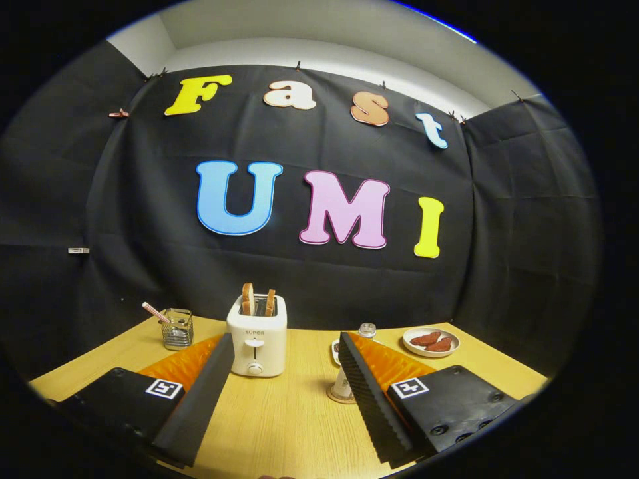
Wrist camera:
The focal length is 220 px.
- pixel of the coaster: 340,400
